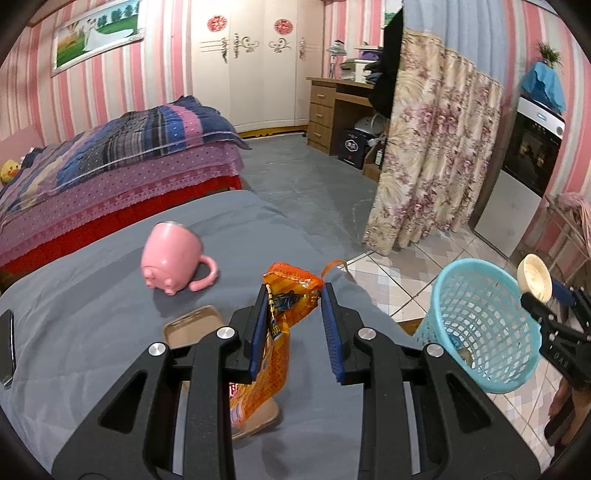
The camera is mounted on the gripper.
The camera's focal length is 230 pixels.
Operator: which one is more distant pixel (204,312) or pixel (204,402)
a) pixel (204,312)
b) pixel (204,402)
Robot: a) pixel (204,312)
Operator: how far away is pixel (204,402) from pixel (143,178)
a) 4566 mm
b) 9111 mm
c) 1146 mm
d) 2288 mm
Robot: c) 1146 mm
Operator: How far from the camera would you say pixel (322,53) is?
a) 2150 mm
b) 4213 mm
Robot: a) 2150 mm
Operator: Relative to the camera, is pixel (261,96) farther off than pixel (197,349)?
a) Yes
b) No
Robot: a) Yes
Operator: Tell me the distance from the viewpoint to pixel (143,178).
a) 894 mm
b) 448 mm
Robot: a) 894 mm
